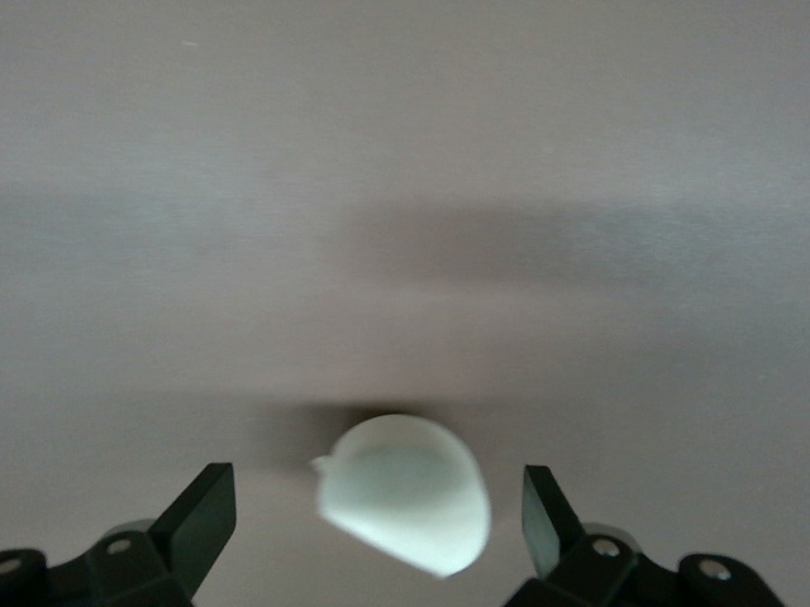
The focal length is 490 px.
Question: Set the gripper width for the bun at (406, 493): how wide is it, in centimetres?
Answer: 6.4 cm

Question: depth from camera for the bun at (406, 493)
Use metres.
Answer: 0.172 m

